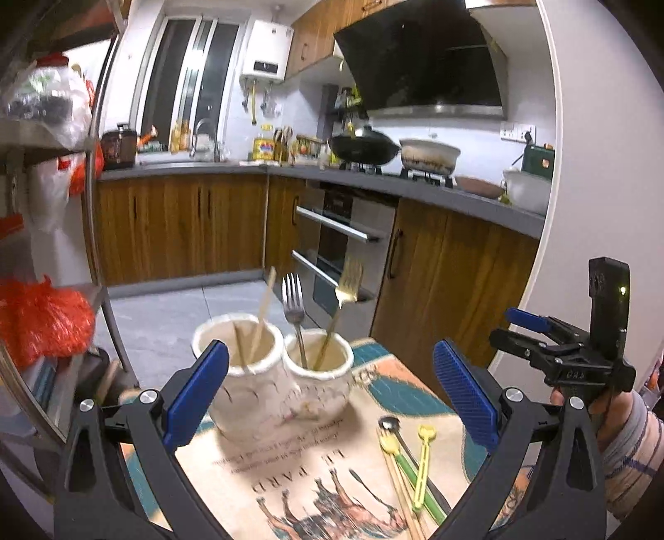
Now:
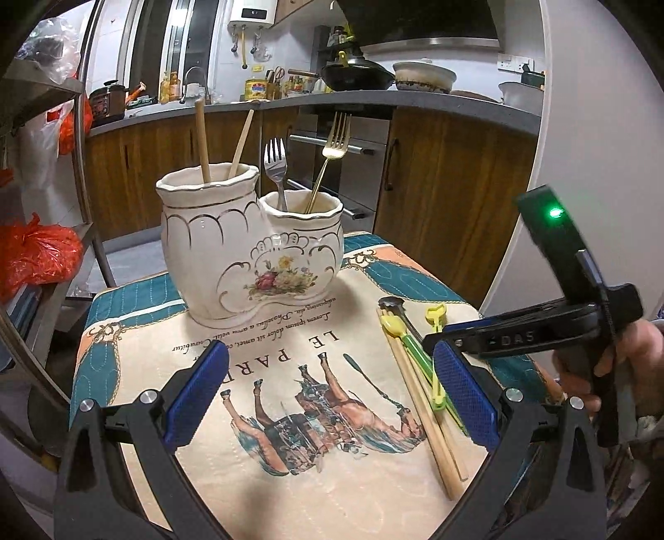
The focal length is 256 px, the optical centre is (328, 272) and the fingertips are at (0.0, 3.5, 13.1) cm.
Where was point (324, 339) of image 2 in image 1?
[334, 457]
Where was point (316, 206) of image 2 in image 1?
[329, 350]
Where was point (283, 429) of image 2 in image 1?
[306, 525]
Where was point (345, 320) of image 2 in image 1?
[351, 439]
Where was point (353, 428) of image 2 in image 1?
[355, 523]
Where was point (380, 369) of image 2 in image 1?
[377, 478]
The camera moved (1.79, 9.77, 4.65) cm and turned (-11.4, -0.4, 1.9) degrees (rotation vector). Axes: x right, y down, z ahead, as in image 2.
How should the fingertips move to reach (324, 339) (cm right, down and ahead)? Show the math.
Same point in image 1: (334, 457)
Lens distortion: too large to triangulate
Depth by eye ≈ 22.2 cm
Right of the camera ≈ -0.3 cm
Down from the camera ≈ 6.0 cm
From the fingertips = (right, down, depth) − fingertips = (-0.3, 6.0, 22.2) − (0.0, 3.5, 13.1) = (-0.3, 2.5, 9.1) cm
If I closed now, would that point be between the fingertips? no
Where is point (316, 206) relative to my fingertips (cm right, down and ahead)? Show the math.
Same point in image 1: (329, 350)
Lens distortion: small
Without the rotation = (329, 350) rotated by (11.4, 0.4, -1.9) degrees = (332, 297)
Disparity in y = 297 − 206 = 91 px
Pixels from centre = 297 − 272 = 25 px
Depth = (focal length × move down − pixels from centre × move ahead) ÷ disparity = (256 × 9.77 − 25 × 4.65) ÷ 91 = (2501.12 − 116.25) ÷ 91 = 2384.87 ÷ 91 = 26.2 cm
Right of the camera ≈ -1.3 cm
Down from the camera ≈ -6.9 cm
From the fingertips = (right, down, depth) − fingertips = (-1.3, -6.9, 26.2) − (0.0, 3.5, 13.1) = (-1.3, -10.4, 13.1) cm
If I closed now, would that point be between the fingertips? no
